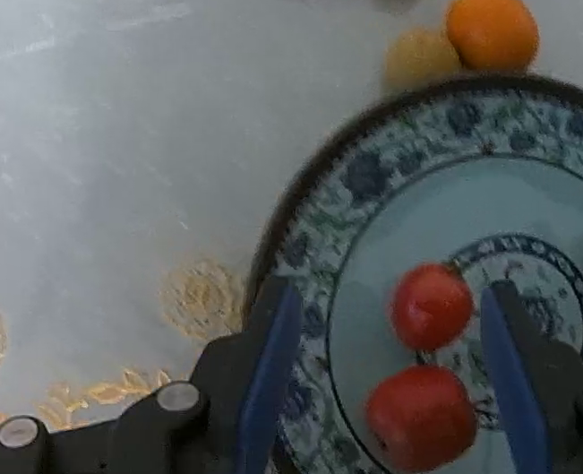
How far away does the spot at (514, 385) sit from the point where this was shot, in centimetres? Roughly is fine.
9
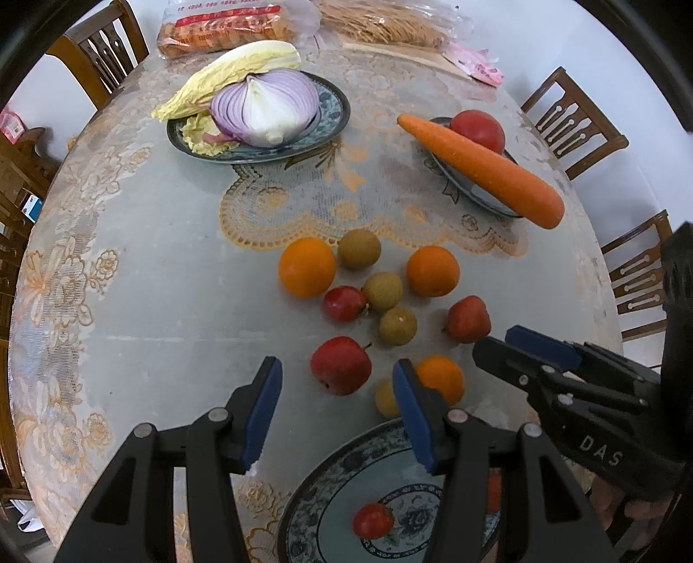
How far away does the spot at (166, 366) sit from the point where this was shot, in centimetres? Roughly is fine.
14
